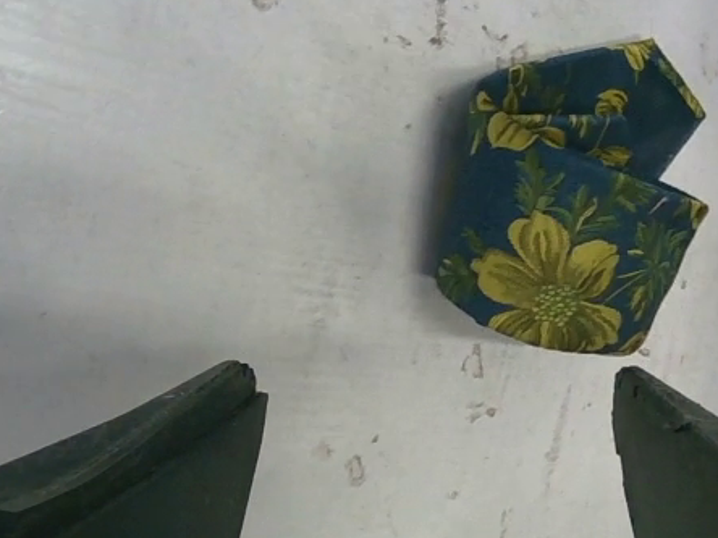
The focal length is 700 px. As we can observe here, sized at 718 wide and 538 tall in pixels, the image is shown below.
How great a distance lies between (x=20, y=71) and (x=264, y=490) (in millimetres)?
126

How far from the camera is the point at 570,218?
19.1 cm

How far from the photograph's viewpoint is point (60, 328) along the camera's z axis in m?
0.171

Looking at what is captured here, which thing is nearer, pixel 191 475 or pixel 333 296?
pixel 191 475

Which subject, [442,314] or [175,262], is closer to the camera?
[175,262]

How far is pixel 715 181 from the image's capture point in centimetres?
34.8

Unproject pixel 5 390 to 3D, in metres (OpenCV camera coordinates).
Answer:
(-0.078, 0.027, 0.166)

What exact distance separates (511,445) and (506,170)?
132 millimetres

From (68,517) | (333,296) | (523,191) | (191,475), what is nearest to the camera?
(68,517)

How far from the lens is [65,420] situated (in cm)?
17.5

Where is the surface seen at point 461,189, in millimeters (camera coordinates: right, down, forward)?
(32, -24, 211)

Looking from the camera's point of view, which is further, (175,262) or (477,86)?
(477,86)

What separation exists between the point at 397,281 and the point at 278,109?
2.64 inches

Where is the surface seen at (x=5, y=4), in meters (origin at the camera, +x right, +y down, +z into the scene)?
(-0.071, -0.054, 0.155)

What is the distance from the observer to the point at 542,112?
24.9cm

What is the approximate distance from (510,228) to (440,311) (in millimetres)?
55

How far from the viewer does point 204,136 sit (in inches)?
7.23

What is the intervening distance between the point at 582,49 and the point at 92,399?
21.0cm

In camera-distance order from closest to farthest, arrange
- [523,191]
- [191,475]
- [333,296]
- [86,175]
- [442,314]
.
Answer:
1. [191,475]
2. [86,175]
3. [523,191]
4. [333,296]
5. [442,314]

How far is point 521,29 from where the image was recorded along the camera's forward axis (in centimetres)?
24.4

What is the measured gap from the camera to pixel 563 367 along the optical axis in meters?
0.291

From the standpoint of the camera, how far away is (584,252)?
0.636ft

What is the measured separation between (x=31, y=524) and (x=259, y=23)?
14.4 centimetres
